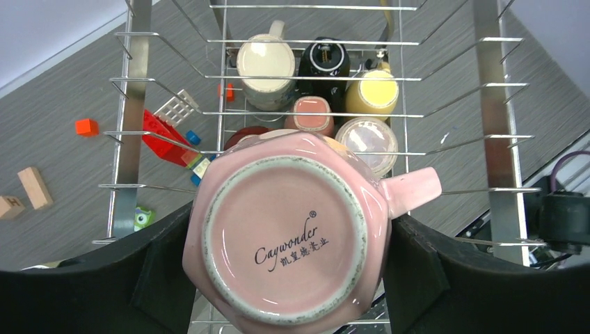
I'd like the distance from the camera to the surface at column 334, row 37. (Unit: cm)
59.2 cm.
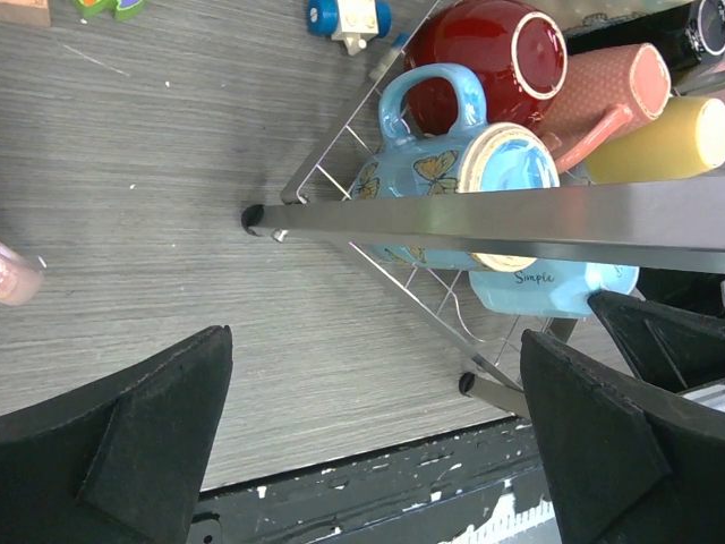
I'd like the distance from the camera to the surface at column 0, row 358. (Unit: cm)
29.7 cm.
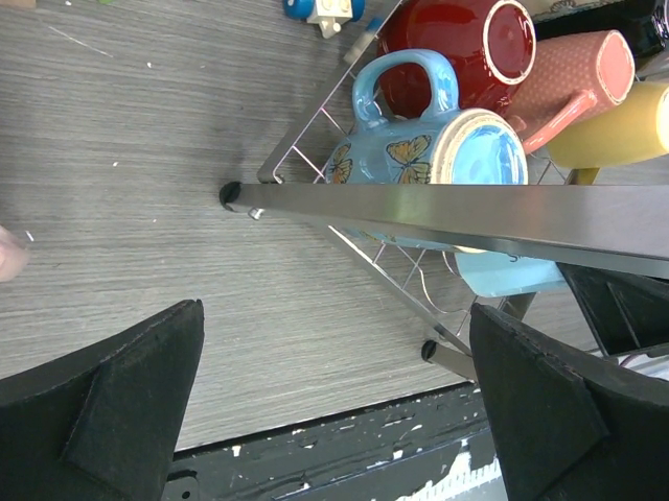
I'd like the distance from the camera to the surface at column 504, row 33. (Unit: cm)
30.1 cm.
